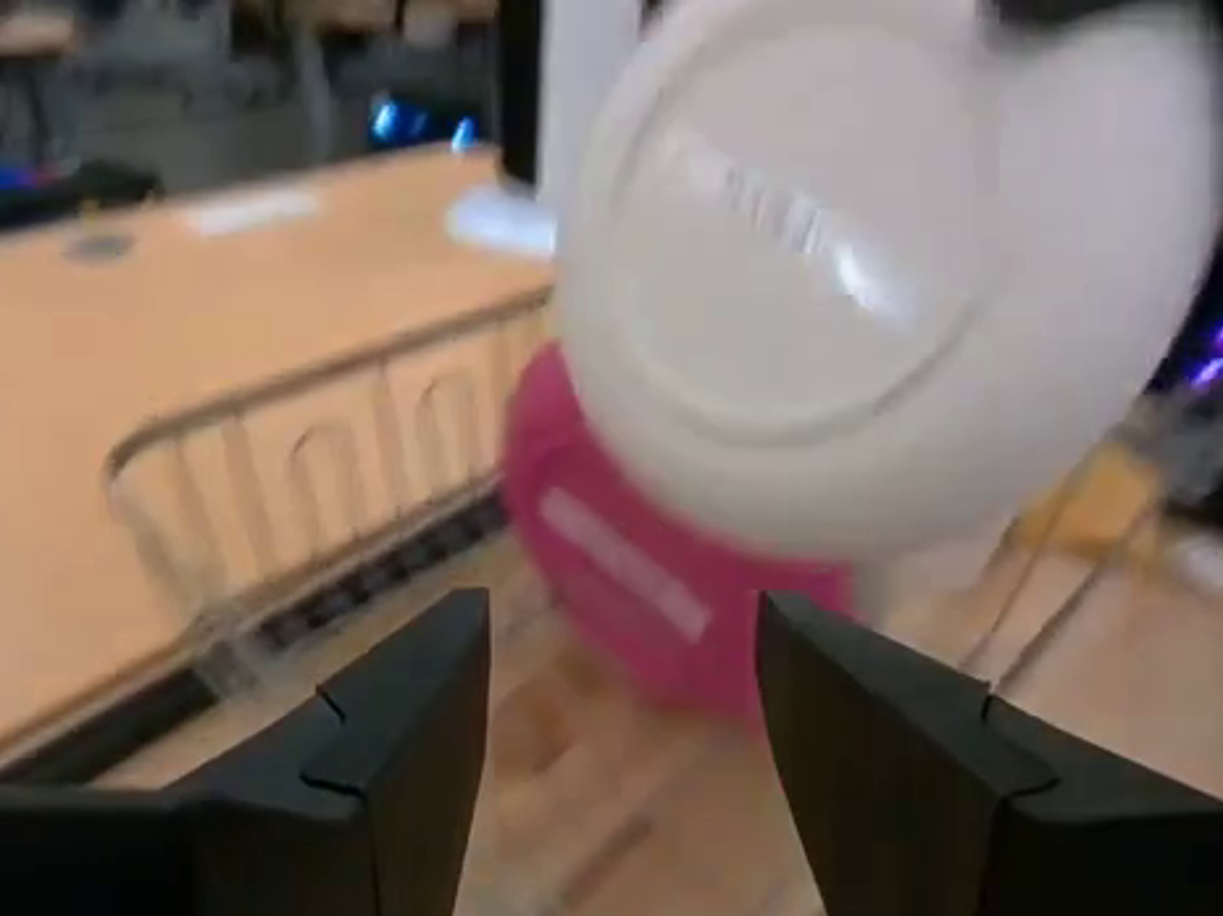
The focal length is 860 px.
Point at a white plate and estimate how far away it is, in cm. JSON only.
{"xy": [890, 222], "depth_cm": 20.9}
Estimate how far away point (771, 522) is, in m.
0.24
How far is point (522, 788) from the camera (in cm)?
38.8
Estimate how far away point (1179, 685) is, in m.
0.46
